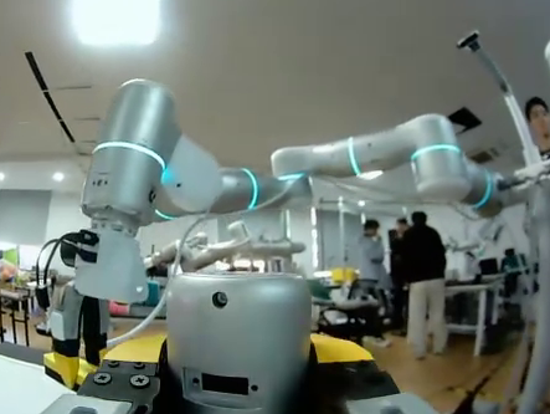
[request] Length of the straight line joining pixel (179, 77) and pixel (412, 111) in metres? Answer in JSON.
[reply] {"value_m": 2.50}
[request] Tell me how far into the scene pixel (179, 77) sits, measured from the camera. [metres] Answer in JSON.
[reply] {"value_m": 2.07}
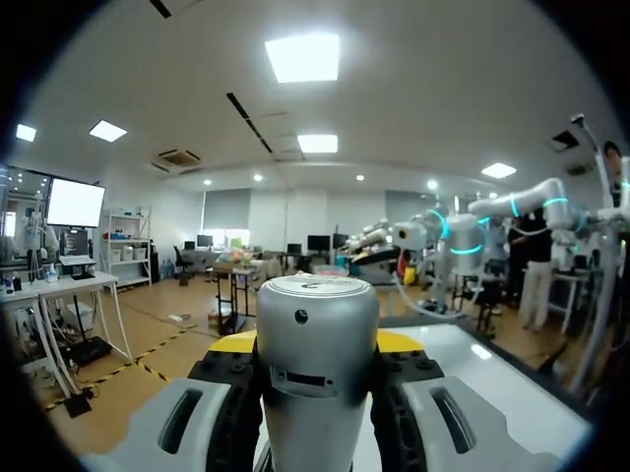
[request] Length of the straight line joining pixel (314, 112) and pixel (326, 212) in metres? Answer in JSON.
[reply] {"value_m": 3.05}
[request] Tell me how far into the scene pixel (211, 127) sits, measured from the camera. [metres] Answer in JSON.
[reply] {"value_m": 2.30}
